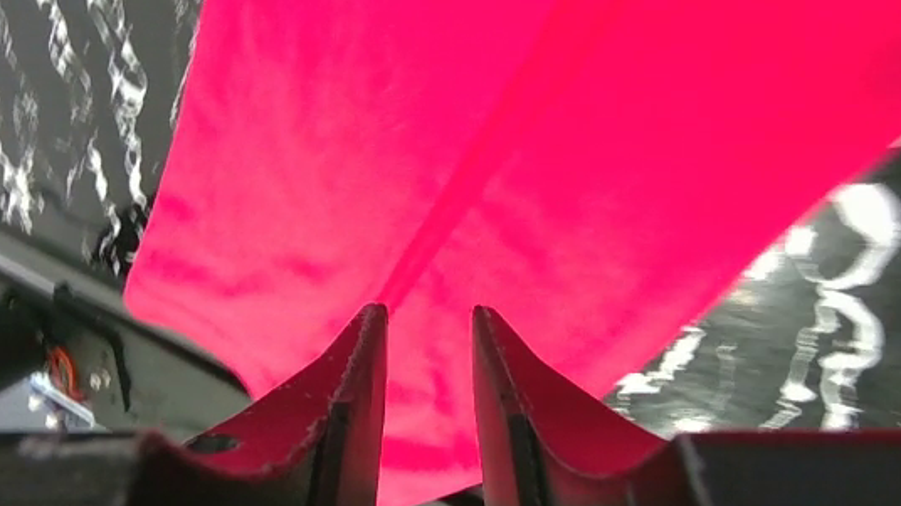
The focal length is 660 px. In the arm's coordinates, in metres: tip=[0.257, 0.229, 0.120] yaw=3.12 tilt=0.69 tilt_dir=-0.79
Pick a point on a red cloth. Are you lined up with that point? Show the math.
Red cloth: at (538, 69)
Where the gripper would land if lowered vertically: (580, 184)
Offset right in the picture ≈ -0.017 m
Offset up in the picture ≈ 0.039 m
Picture right, in the arm's axes = (cos(yaw), sin(yaw)) = (cos(3.12), sin(3.12)) = (-1.000, 0.022)
Picture up, in the arm's axes = (-sin(yaw), cos(yaw)) = (-0.022, -1.000)
Move = offset right · picture right + offset up · picture up = -0.017 · (-1.000, 0.022) + 0.039 · (-0.022, -1.000) = (0.016, -0.039) m
Goal = tip + move = (0.257, 0.229) + (0.016, -0.039) = (0.273, 0.190) m
Length of the move = √(0.016² + (-0.039)²) = 0.042 m
Lined up (within 0.02 m)? 0.042 ≥ 0.02, so no
